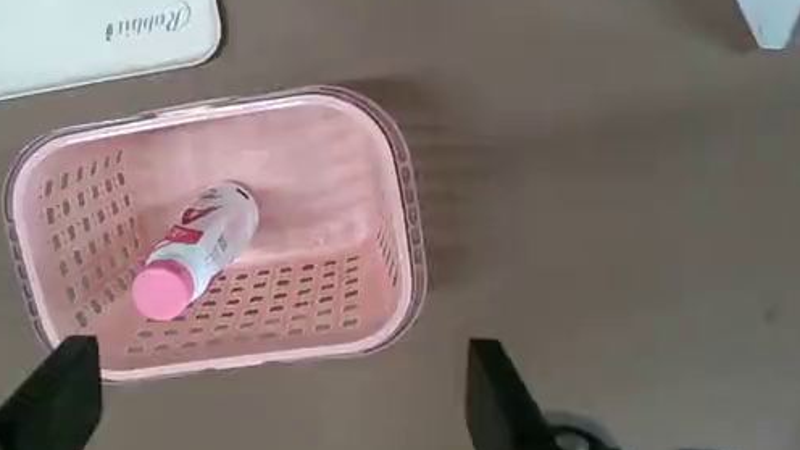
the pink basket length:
30 cm
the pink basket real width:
20 cm
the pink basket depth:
56 cm
